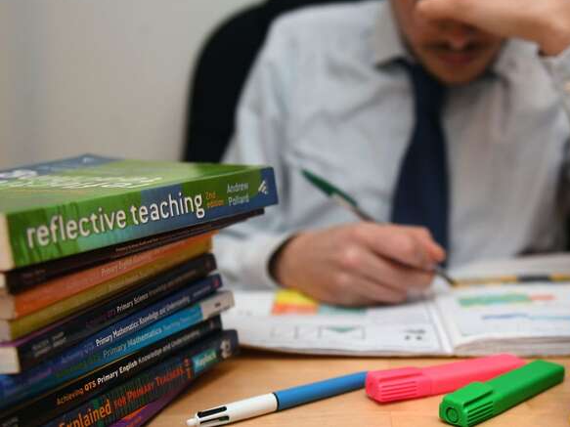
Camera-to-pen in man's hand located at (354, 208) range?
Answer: about 1.08 m
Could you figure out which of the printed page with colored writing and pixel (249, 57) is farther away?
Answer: pixel (249, 57)
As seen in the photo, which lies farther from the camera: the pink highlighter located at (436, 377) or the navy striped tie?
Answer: the navy striped tie
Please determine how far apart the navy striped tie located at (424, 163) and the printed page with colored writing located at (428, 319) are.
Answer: about 0.30 m
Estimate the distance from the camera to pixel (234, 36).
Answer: about 1.40 m
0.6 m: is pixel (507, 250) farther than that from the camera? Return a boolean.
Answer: true
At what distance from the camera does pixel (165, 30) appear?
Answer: about 1.44 m
